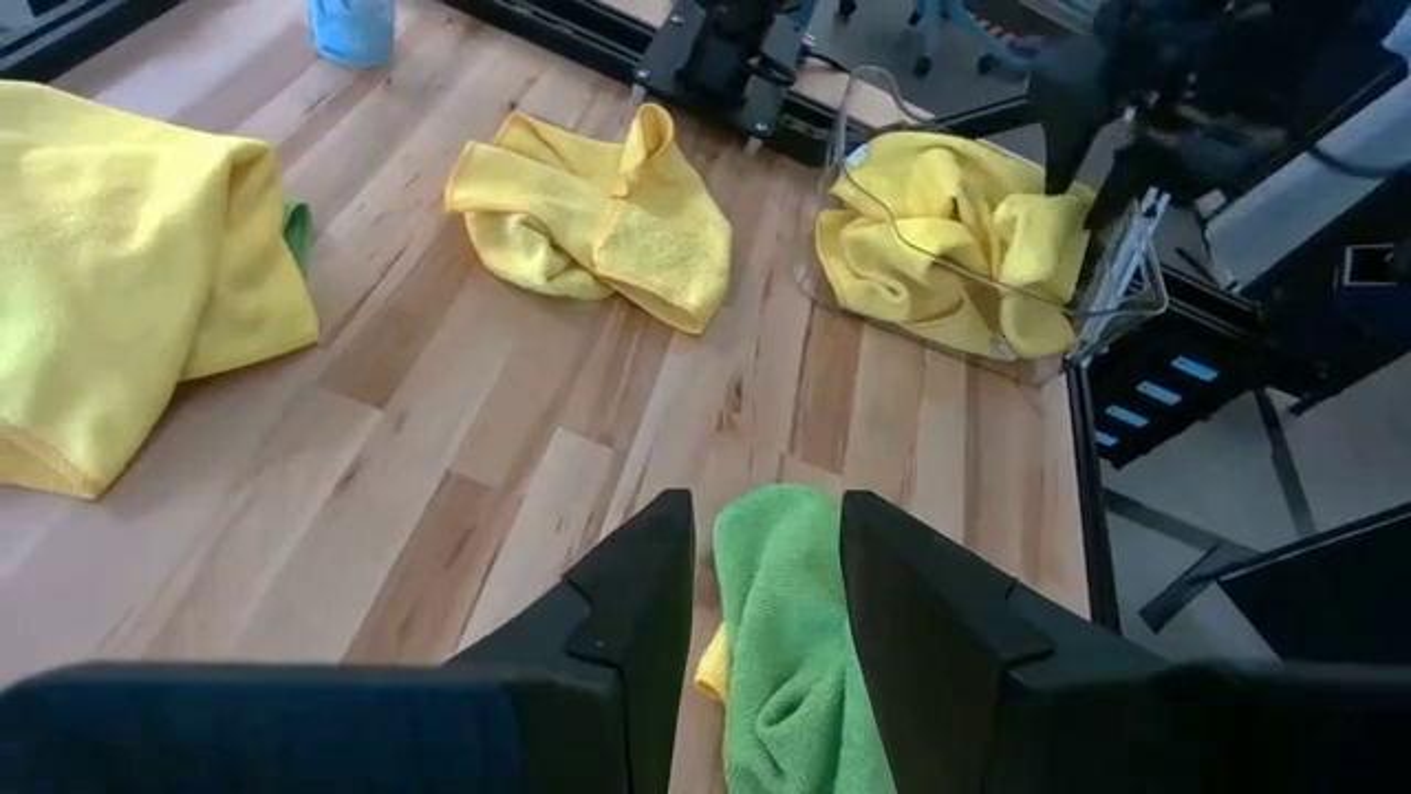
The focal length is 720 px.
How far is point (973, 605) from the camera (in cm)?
7.0
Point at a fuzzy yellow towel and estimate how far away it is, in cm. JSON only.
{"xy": [942, 199], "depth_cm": 53.1}
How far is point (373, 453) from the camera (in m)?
0.371
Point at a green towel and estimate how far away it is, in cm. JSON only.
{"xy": [801, 726], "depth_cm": 31.5}
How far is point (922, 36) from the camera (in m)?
2.937
